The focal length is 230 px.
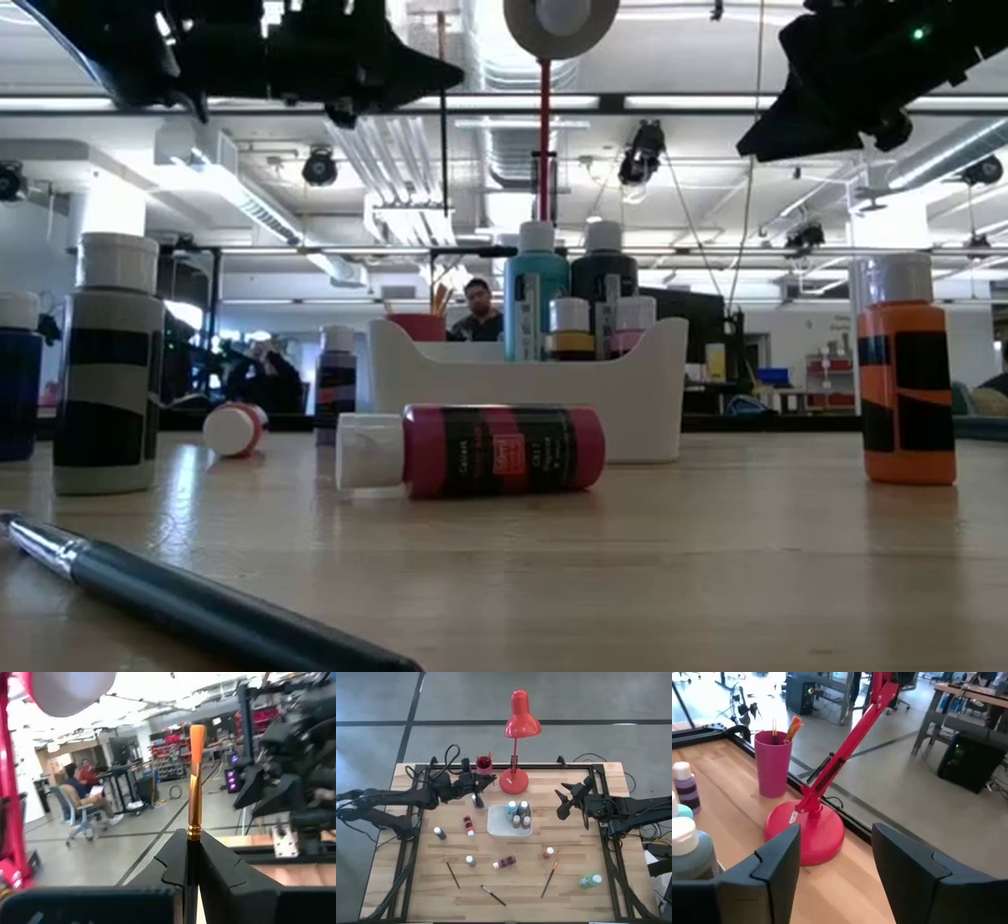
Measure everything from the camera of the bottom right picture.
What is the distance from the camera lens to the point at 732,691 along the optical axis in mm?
2498

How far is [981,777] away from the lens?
7.727 feet

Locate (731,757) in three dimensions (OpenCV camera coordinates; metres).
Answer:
(-0.295, -0.109, 0.591)

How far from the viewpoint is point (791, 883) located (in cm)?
8.4

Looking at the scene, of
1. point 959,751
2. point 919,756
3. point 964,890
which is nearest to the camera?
point 964,890

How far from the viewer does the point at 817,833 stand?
1.305 feet

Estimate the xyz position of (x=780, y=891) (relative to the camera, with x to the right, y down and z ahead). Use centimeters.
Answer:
(-1.8, 2.8, 6.8)

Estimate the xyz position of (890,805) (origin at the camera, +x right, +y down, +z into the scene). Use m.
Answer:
(0.435, 0.063, 2.027)

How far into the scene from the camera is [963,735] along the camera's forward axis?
2.315 m

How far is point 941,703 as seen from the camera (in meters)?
2.753

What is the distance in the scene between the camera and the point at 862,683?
3.699 meters

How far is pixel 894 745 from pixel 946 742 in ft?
2.019

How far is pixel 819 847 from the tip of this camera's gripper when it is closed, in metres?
0.275

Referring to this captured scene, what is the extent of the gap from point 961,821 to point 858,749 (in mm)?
1397

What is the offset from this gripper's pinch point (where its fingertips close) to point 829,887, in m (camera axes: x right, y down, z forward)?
(-0.017, 0.121, 0.241)

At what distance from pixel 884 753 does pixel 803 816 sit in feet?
8.489

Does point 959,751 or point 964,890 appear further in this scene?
point 959,751

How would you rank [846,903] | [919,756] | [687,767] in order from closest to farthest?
[846,903] < [687,767] < [919,756]

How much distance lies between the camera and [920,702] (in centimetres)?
453.1

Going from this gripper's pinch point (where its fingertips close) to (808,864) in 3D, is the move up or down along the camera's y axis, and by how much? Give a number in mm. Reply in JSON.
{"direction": "down", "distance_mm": 92}

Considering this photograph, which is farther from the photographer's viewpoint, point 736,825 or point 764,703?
point 764,703

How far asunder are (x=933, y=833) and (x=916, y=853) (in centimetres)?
189.7

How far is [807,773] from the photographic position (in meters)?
2.202

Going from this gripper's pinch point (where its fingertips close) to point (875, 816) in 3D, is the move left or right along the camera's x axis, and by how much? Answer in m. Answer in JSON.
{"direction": "right", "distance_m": 0.278}

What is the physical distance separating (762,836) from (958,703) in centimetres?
307.7

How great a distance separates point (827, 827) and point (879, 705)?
22.5 centimetres

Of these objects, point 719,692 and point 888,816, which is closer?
point 888,816
